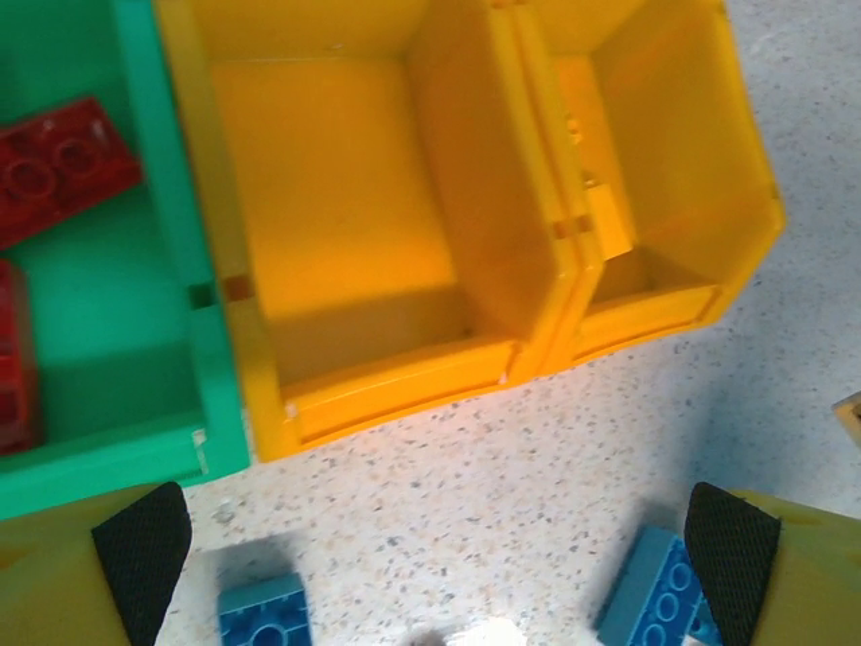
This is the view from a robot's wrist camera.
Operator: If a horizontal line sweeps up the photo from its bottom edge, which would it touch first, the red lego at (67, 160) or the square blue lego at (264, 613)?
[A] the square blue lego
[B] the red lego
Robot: [A]
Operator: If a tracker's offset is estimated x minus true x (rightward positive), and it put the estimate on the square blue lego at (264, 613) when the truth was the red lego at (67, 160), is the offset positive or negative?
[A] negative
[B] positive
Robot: [B]
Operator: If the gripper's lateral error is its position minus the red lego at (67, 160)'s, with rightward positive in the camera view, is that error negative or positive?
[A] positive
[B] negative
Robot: [A]
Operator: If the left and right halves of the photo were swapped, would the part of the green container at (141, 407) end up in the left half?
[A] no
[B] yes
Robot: [A]
